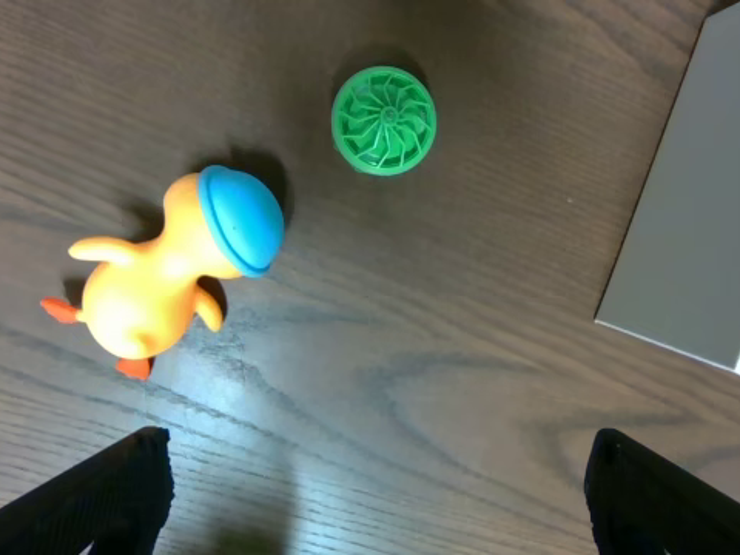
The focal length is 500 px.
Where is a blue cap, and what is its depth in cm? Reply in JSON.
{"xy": [244, 221], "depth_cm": 21.6}
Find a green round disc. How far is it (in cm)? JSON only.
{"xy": [384, 119], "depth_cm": 23.8}
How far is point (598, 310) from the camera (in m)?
0.297
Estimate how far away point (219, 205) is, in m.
0.211
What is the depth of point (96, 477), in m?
0.076
